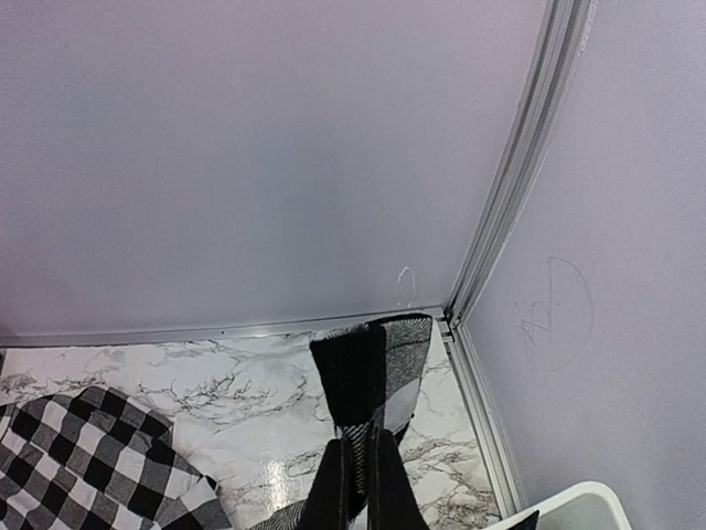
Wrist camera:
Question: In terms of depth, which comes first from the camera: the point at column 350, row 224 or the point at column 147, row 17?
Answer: The point at column 147, row 17 sits closer.

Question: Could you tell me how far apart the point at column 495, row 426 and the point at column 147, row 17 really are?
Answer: Best guess: 635 millimetres.

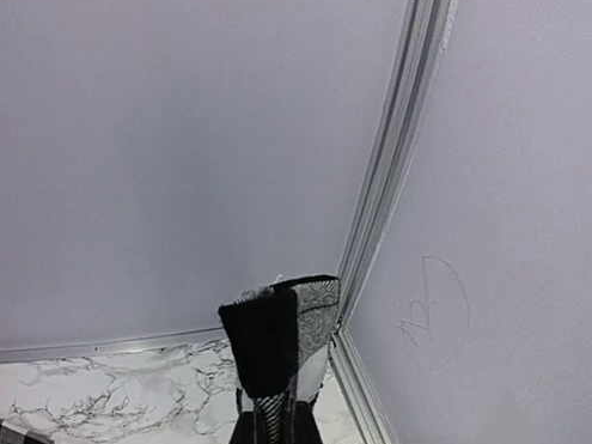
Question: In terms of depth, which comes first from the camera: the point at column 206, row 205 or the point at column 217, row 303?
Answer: The point at column 206, row 205 sits closer.

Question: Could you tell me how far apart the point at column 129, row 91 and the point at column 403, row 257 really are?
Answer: Best guess: 367 millimetres.

